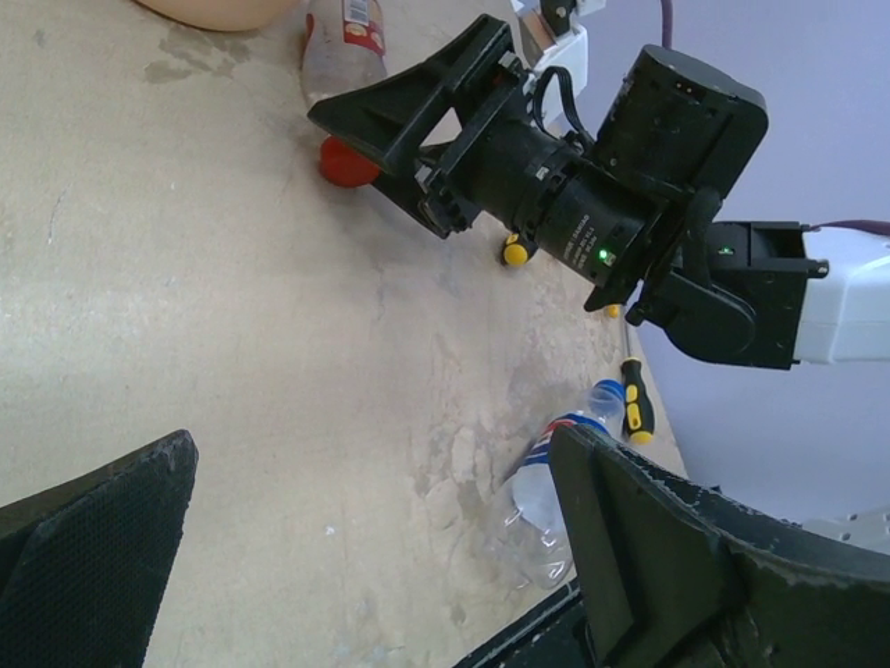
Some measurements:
If motion from the bottle at [526, 543]'s position to the red cap at [346, 170]'s position continued one more equal step, would it end up to the left or right of the red cap at [346, 170]?
=> left
A hand sweeping in sideways from the left side of the frame would come level with which one first, the bottle at [526, 543] or the red cap at [346, 170]?
=> the red cap
